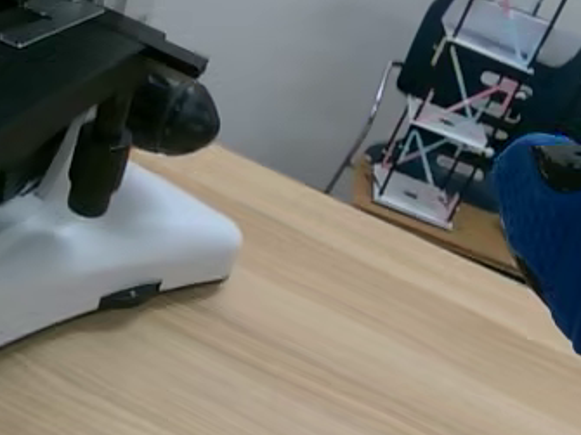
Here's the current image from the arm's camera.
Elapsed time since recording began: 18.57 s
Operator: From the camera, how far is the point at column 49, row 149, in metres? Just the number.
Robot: 0.358
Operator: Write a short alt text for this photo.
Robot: Microscope on a wooden table, tilted view
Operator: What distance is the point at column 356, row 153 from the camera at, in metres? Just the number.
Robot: 1.494
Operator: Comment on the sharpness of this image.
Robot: Slightly soft and low in detail
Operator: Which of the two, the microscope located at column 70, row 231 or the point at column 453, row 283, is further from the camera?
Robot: point at column 453, row 283
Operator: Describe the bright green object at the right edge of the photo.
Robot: The object at the right edge is blue, not green, with a black part on it.
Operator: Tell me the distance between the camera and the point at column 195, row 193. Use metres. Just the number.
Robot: 0.570
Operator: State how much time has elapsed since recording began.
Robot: 18.57 s have elapsed since recording began.
